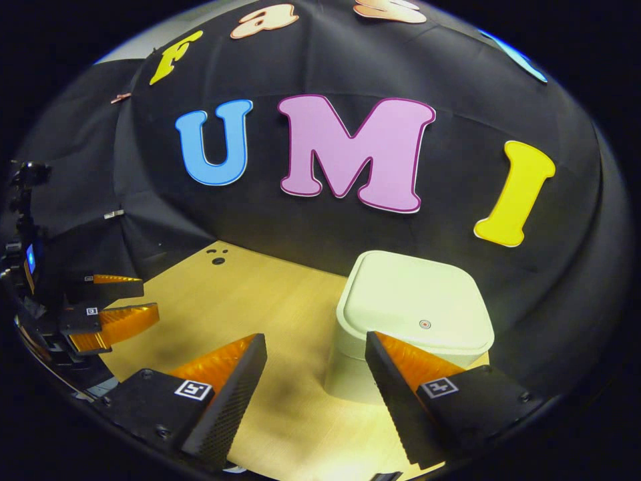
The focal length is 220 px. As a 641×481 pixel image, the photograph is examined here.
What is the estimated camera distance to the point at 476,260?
472 mm

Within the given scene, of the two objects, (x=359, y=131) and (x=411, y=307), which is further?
(x=359, y=131)

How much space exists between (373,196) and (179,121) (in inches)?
27.30

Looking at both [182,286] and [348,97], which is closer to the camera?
[348,97]

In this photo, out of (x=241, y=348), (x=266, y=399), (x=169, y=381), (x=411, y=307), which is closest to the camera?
(x=169, y=381)

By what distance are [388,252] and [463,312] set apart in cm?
17.4

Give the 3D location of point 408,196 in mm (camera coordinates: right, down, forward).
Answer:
(202, -116, 453)

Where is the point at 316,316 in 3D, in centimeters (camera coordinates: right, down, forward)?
(-0.9, 24.1, 56.3)

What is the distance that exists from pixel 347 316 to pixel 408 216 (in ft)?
1.19

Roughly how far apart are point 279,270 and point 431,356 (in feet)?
2.29

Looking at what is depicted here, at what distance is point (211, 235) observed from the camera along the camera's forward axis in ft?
2.81

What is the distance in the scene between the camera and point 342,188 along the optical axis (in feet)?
1.67

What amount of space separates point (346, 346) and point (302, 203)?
1.487 feet

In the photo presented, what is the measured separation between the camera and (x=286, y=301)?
0.61 metres

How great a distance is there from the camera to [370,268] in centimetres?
31.0

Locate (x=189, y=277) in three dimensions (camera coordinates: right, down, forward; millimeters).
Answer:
(-500, 158, 705)

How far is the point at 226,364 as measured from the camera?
3.59 inches

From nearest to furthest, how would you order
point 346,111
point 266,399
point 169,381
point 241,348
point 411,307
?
point 169,381 → point 241,348 → point 411,307 → point 266,399 → point 346,111

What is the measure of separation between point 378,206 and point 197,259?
76.0 cm

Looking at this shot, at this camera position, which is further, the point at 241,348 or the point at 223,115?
the point at 223,115

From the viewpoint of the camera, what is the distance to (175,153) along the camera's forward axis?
23.57 inches

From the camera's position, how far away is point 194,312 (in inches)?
21.50

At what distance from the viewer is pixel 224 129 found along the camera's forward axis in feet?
1.64
